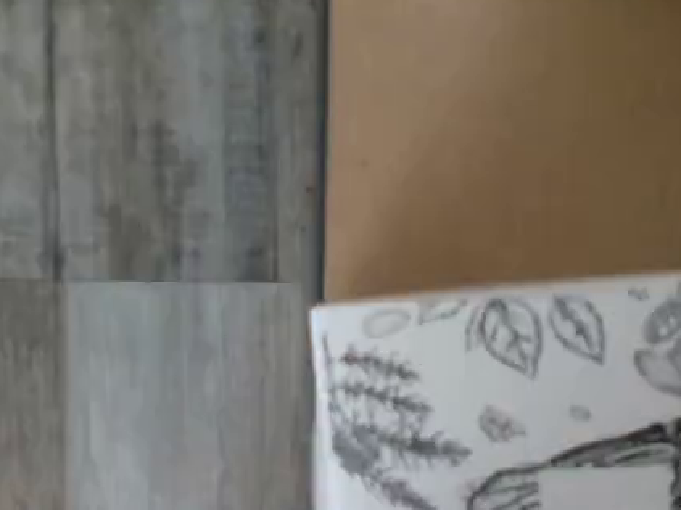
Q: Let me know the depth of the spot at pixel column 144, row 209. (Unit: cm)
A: around 37.8 cm
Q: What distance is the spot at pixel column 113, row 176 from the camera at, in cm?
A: around 37.8 cm
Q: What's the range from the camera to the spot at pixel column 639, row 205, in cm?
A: around 31.3 cm
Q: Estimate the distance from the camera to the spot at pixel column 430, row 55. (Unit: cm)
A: around 31.2 cm
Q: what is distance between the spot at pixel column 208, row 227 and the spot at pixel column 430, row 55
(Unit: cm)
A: around 11.7 cm
